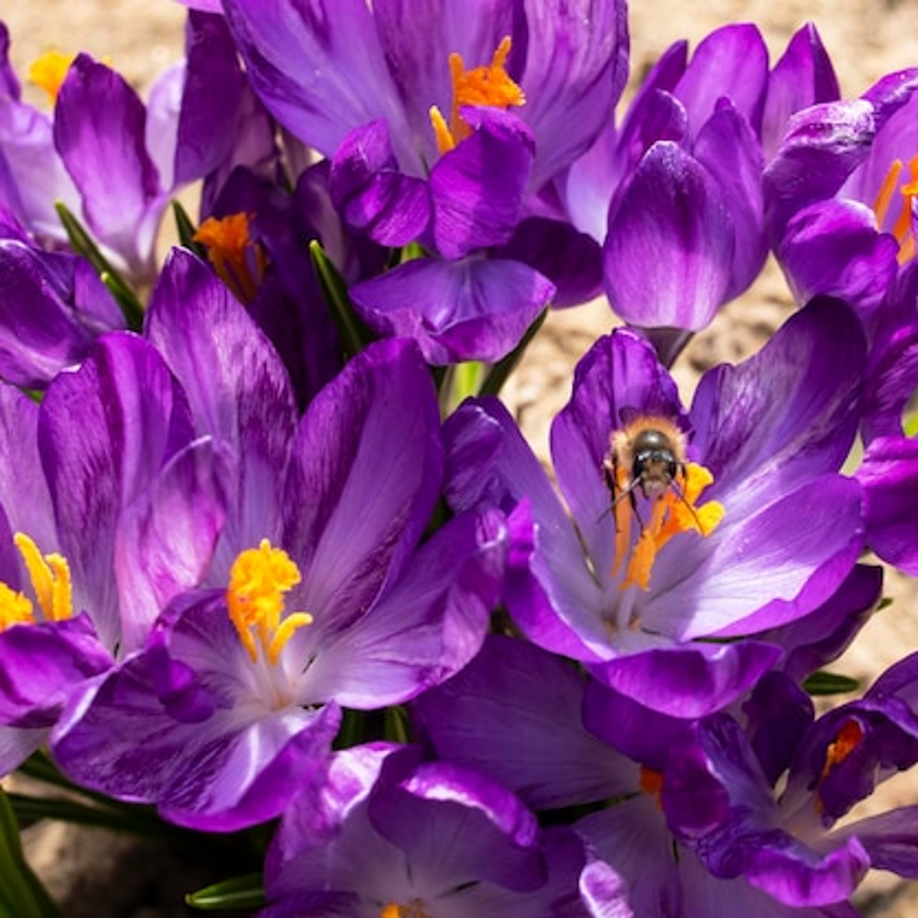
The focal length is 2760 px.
I'd like the distance from the camera to the green leaf located at (340, 300). Answer in cm. Answer in a sentence.
Answer: From where the picture was taken, the green leaf located at (340, 300) is about 33.3 centimetres away.
What's the depth to the purple crocus flower located at (287, 575)? Answer in cm. Answer in a sentence.
Answer: Measured from the camera, the purple crocus flower located at (287, 575) is 29.7 centimetres away.
How long is the purple crocus flower located at (287, 575) please? Answer in cm. Answer in a sentence.
Answer: In real life, the purple crocus flower located at (287, 575) is about 5.5 centimetres long.
Give your best guess for how wide the light purple petal located at (362, 478) is. Answer in cm. Answer in a sentence.
Answer: The light purple petal located at (362, 478) has a width of 1.6 centimetres.
